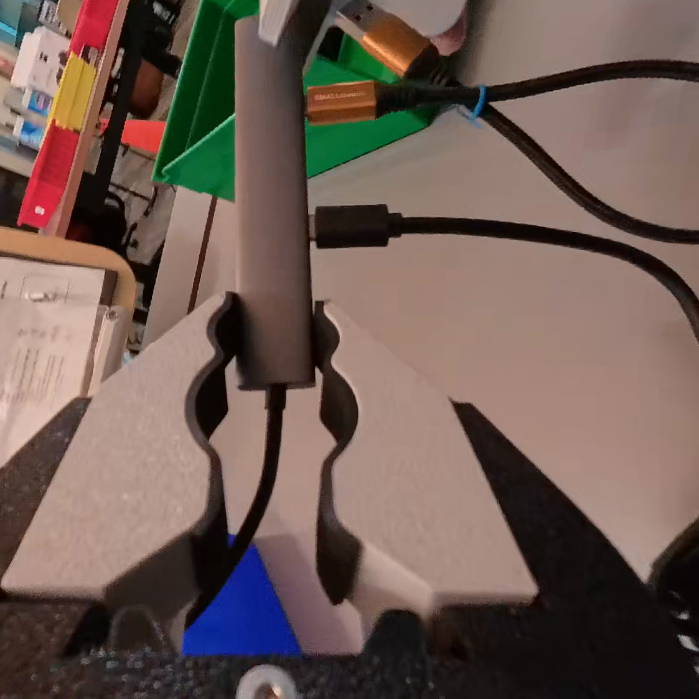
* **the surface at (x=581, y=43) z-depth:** 10.9 inches
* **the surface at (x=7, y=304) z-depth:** 18.1 inches
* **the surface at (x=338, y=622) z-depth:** 11.5 inches
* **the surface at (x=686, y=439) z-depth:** 7.8 inches
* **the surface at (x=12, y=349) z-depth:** 17.7 inches
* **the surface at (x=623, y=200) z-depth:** 9.5 inches
